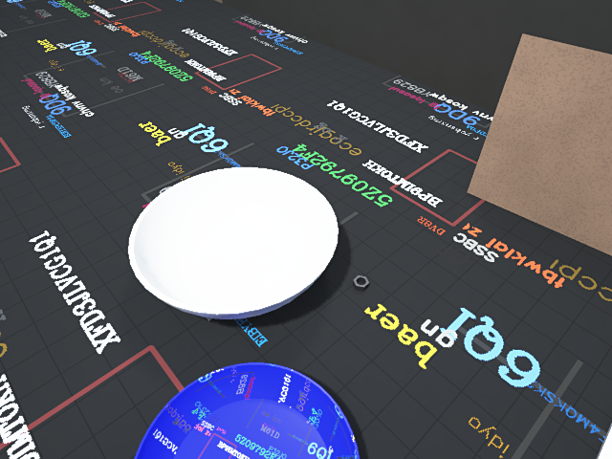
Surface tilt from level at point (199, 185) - 70°
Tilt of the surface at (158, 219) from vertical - 26°
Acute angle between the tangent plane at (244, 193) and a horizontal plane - 56°
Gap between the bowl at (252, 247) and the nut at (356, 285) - 1.1 inches
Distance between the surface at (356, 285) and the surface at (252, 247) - 3.3 inches
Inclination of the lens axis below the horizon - 44°
